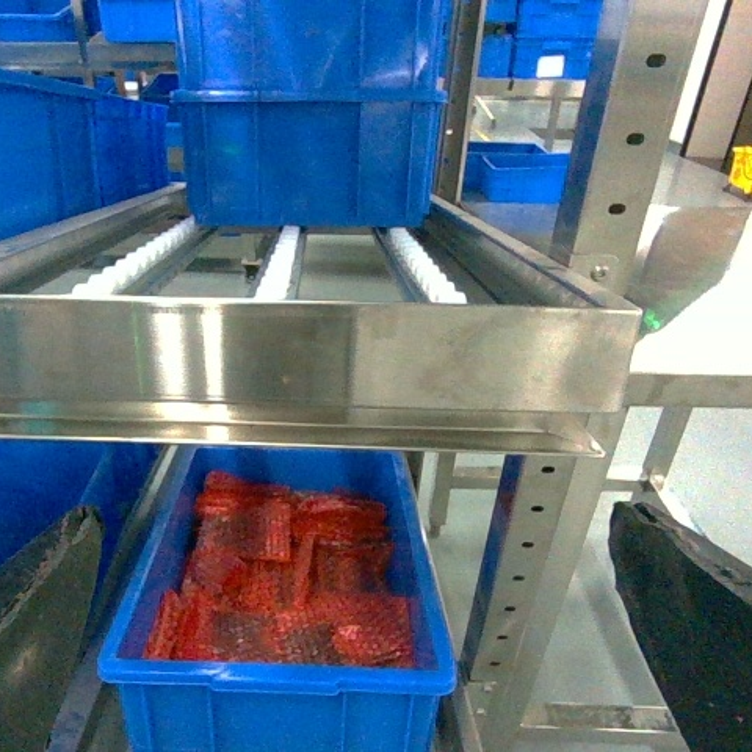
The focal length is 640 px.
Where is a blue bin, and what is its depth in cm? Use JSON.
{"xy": [182, 705], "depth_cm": 62.9}
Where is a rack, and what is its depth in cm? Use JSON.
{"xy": [524, 375], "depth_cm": 38.4}
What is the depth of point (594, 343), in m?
0.375
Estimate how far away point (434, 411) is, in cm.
40.5
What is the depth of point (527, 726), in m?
0.908
